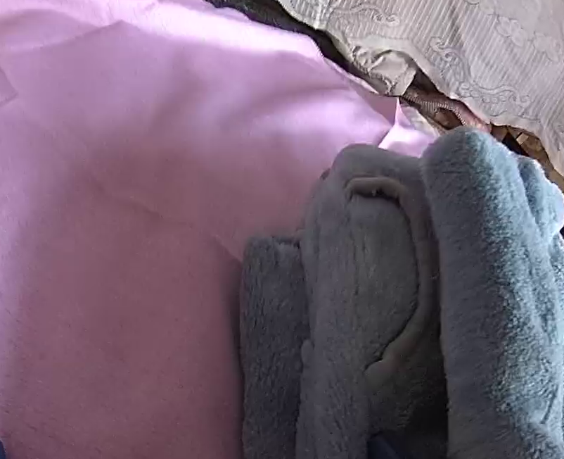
Point (20, 122) further away than point (50, 267)? Answer yes or no. Yes
Work out how far point (100, 112) is from the camera's viewpoint. Give it in m. Answer in a sentence. Its depth is about 0.206 m.
Is point (32, 410) less than 0.04 m away from where the picture was taken? Answer yes or no. No
How far does the camera sit from point (413, 358)? Give it in m. Tell me briefly. 0.104 m, roughly.
Find the distance between point (100, 112) and point (43, 39). Give it in m. Tell me briefly. Around 0.081 m, point to point.
How far into the scene is point (43, 39), counting from the camera? Give it in m. Answer in a sentence. Its depth is about 0.224 m.
